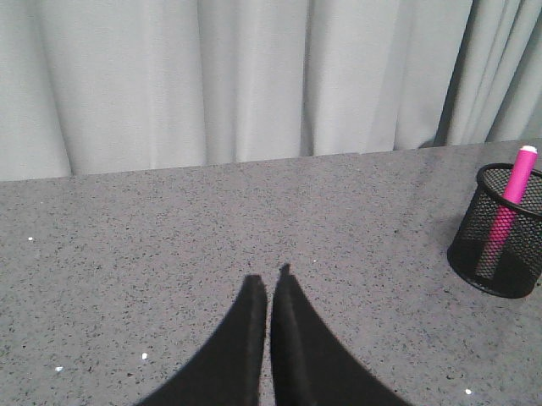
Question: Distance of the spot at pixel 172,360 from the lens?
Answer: Around 30.6 centimetres.

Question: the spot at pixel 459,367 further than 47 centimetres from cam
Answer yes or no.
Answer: No.

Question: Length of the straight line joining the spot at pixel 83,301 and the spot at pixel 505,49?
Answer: Best guess: 63.6 centimetres.

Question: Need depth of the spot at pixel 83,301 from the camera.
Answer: 34.2 centimetres or so.

